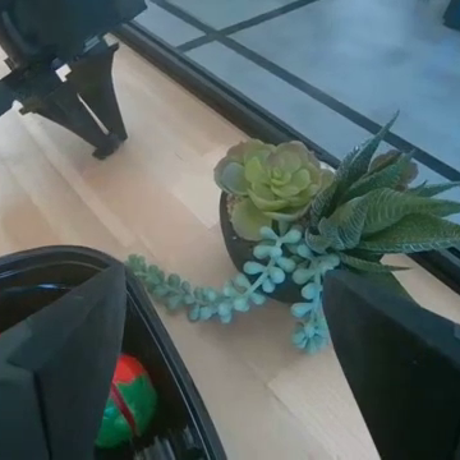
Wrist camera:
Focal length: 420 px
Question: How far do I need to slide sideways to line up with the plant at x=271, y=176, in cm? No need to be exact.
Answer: 4cm to the right

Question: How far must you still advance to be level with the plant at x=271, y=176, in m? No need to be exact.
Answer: about 0.14m

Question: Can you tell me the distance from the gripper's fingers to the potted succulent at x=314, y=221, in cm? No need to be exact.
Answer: about 12cm

